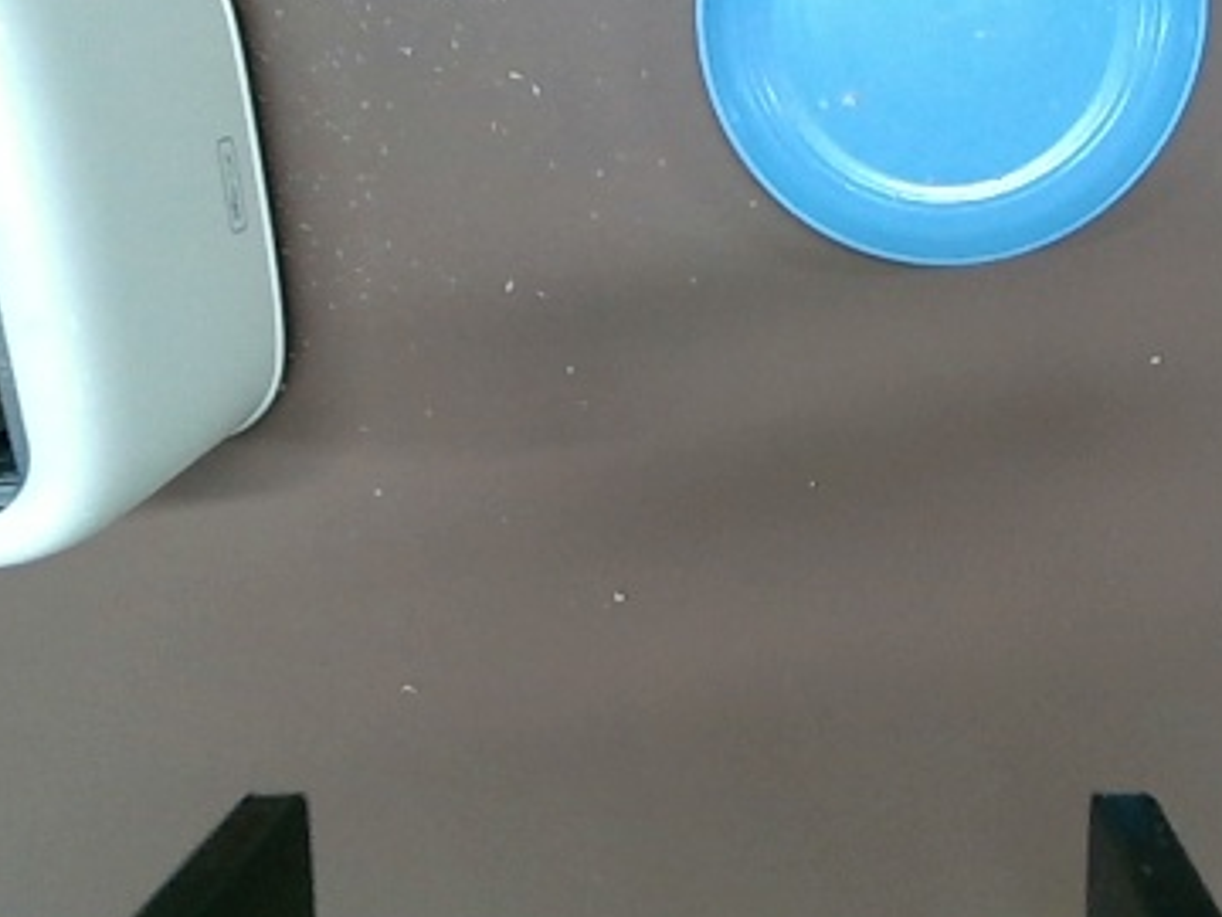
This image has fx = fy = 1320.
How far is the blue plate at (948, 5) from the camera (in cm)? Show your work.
Real span ≈ 19.9 cm
Opposite edges: (700, 5), (1206, 5)
Apparent span = 1206 - 700 = 506 px
Distance from the camera = focal length · real span / apparent span = 1320 · 19.9 / 506 = 51.9 cm
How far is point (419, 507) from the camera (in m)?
0.60
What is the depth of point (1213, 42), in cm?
53.8
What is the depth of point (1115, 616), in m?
0.61
